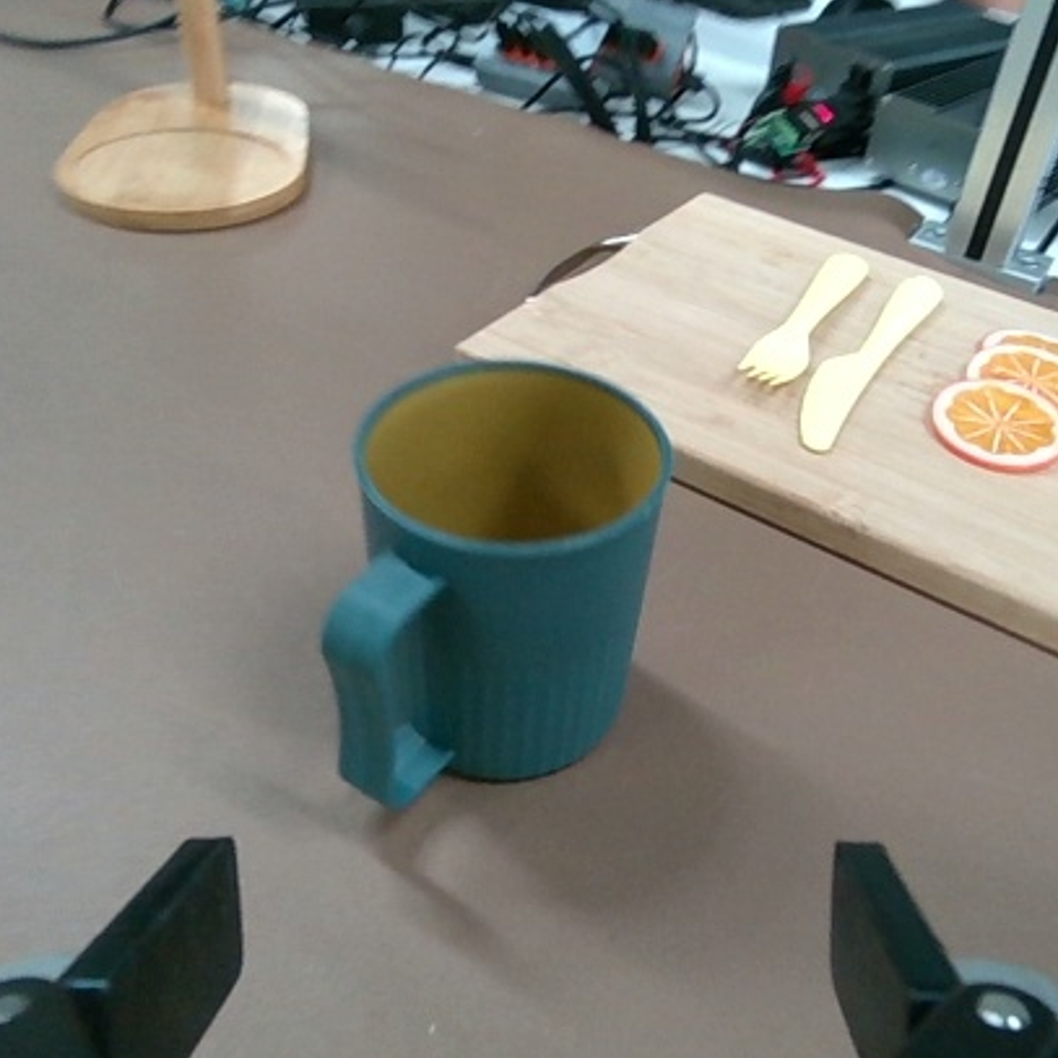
**Question:** How far away does the cup at (513, 479) sit from the point where this was shot?
(A) 208 mm
(B) 313 mm
(C) 138 mm
(D) 92 mm
**Answer:** B

**Question:** Compute the real length of the cup at (513, 479).
(A) 120 mm
(B) 176 mm
**Answer:** A

